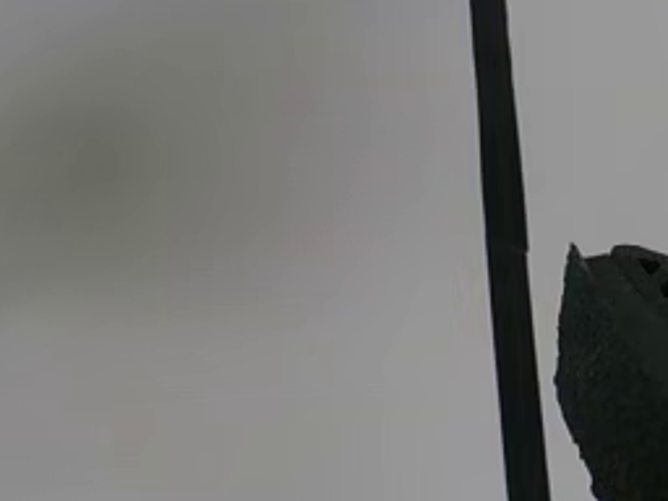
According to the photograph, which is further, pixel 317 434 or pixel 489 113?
pixel 489 113

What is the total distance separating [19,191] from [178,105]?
0.284 feet

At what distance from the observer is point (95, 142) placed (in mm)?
486

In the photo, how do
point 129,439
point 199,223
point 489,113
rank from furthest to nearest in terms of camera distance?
point 489,113 > point 199,223 > point 129,439

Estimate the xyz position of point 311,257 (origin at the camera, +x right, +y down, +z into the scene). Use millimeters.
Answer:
(-11, 3, 470)

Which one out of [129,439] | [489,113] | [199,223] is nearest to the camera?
[129,439]

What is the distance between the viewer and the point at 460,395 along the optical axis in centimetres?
44.9

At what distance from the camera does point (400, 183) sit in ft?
1.596

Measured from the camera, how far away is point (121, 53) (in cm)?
50.6

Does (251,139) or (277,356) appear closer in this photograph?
(277,356)

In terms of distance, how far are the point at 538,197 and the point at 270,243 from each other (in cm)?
12.9

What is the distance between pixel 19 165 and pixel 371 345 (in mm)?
186

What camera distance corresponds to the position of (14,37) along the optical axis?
506 millimetres

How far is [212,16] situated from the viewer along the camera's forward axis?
0.517 m

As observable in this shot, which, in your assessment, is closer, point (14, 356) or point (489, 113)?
point (14, 356)

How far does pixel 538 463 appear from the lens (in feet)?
1.442

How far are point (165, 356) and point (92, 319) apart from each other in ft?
0.122

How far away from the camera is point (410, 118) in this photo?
50.1 cm

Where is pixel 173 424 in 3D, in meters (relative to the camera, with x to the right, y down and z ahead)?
(-0.069, 0.073, 0.437)

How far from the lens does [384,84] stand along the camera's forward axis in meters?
0.507

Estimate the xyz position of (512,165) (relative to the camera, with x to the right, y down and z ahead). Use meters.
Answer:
(0.085, -0.041, 0.493)

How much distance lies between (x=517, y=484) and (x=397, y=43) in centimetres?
22.3

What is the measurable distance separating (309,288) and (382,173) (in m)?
0.068
